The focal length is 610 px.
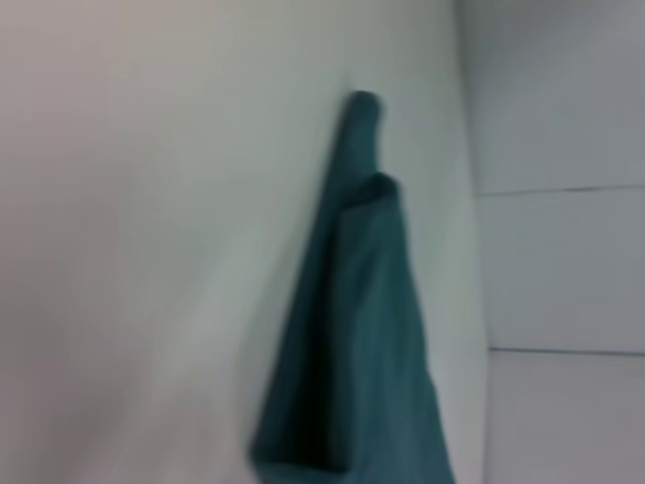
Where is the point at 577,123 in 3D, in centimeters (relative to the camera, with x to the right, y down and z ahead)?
(38.8, -18.2, 91.8)

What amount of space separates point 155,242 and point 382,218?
0.156 m

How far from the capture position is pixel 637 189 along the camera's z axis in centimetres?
95.8

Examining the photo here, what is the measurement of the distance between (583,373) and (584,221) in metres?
0.319

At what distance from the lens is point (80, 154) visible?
134mm

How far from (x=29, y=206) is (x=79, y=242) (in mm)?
15

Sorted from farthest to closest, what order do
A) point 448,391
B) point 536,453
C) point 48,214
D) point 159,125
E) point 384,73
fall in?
1. point 536,453
2. point 448,391
3. point 384,73
4. point 159,125
5. point 48,214

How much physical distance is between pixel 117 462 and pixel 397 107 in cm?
38.3

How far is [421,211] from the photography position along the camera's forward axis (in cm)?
56.7

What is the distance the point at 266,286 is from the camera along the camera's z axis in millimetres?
226

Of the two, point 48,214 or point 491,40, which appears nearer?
point 48,214

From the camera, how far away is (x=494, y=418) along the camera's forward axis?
1.140m

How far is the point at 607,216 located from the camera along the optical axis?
3.282 feet

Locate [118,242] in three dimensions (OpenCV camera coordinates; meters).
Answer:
(-0.046, -0.001, 0.145)

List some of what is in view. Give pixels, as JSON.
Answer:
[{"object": "blue shirt", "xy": [363, 344]}]

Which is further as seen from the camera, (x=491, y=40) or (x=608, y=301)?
(x=608, y=301)

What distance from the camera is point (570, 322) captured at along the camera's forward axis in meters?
1.158

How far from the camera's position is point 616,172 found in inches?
37.37
